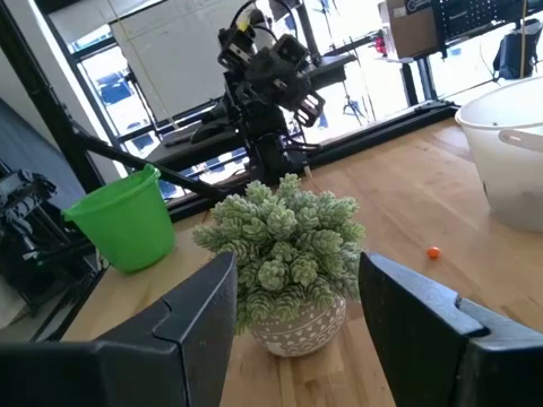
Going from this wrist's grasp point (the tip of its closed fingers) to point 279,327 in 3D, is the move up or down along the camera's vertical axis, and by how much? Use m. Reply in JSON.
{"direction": "down", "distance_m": 0.078}

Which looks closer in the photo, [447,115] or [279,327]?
[279,327]

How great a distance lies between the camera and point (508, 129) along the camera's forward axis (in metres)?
0.304

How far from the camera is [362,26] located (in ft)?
11.183

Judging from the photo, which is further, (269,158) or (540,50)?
(540,50)

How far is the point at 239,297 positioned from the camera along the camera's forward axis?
0.277m

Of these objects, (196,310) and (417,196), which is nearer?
(196,310)

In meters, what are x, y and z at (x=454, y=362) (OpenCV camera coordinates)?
(0.031, 0.027, 0.061)

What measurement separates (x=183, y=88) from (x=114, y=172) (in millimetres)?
2774

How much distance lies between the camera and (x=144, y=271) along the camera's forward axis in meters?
0.603

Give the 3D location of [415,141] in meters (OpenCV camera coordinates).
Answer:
(0.272, -0.116, 0.689)

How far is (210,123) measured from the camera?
1.319 m

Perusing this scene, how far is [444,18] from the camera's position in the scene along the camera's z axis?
2.113m

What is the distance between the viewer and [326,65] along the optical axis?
1.125 m

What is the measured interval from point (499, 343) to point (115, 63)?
12.955ft

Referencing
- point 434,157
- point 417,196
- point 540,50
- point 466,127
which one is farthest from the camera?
point 540,50

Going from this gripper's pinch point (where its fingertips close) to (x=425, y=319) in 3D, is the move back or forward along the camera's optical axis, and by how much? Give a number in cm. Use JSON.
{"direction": "back", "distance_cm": 3.9}

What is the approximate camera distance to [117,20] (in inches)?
125.62

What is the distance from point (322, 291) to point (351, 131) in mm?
622

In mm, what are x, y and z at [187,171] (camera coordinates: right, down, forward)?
(-280, -107, 1216)

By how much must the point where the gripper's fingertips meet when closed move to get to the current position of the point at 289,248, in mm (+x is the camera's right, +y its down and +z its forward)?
(3, 15, 166)

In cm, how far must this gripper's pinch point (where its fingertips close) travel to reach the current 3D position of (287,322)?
18.7

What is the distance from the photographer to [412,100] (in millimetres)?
2642

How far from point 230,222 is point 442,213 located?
0.933 feet

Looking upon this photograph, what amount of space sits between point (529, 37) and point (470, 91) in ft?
2.074

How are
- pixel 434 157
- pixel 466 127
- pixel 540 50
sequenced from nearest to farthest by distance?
1. pixel 466 127
2. pixel 434 157
3. pixel 540 50
